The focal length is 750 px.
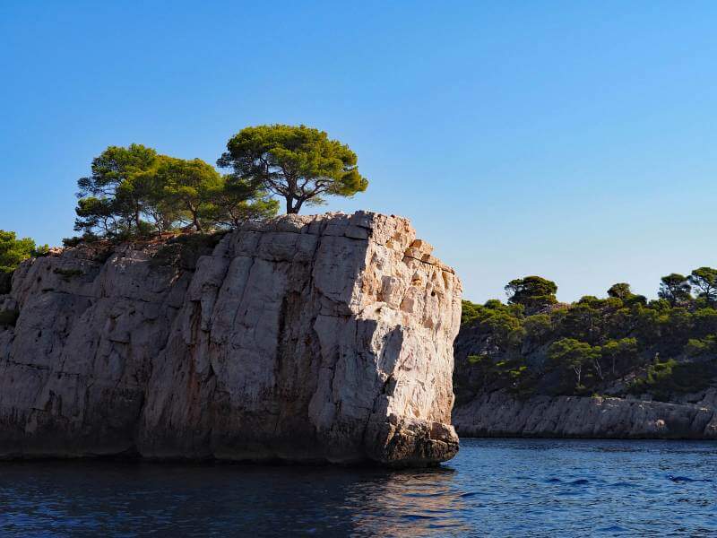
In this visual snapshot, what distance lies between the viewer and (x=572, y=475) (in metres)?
38.6

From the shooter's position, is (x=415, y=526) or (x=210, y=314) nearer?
(x=415, y=526)

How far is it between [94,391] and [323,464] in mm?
14838

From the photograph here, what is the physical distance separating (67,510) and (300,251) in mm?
19865

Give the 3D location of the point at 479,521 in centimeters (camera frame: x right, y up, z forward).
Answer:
(384, -804, 2405)

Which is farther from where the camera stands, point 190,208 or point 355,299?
point 190,208

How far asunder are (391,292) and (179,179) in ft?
68.0

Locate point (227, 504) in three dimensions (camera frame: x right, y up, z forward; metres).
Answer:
(-4.60, -8.24, 26.44)

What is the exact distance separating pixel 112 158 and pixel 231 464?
28339mm

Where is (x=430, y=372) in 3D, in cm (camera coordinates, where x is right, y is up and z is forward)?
(397, -570, 4156)

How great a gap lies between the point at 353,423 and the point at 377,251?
9448 mm

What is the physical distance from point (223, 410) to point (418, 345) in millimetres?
11032

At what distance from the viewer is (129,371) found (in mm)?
44844

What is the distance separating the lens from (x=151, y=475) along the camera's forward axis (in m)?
34.8

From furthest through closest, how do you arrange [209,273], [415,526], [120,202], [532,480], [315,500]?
[120,202], [209,273], [532,480], [315,500], [415,526]

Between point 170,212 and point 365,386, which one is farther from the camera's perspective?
point 170,212

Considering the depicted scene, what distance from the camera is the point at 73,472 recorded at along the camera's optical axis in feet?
120

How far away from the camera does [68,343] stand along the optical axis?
4531 centimetres

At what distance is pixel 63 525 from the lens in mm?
22969

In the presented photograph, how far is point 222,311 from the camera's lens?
41.7m

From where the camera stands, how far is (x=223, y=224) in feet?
193

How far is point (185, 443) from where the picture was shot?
1624 inches

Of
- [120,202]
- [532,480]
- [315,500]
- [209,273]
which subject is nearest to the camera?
[315,500]
